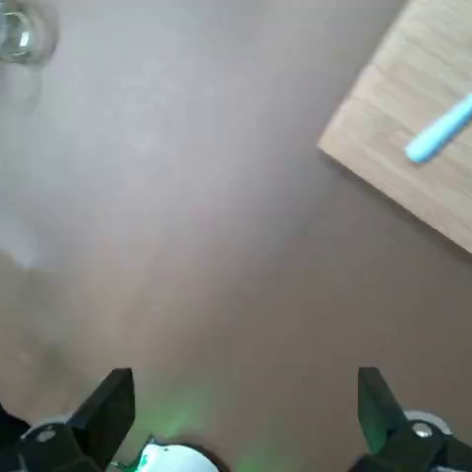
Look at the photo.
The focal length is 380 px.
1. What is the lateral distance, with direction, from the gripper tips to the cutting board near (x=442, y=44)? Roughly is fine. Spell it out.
eight inches to the right
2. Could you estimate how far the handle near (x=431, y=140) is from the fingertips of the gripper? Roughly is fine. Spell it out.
fifteen inches
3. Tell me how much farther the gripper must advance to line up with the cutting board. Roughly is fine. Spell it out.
eleven inches
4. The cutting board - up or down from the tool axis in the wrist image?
up
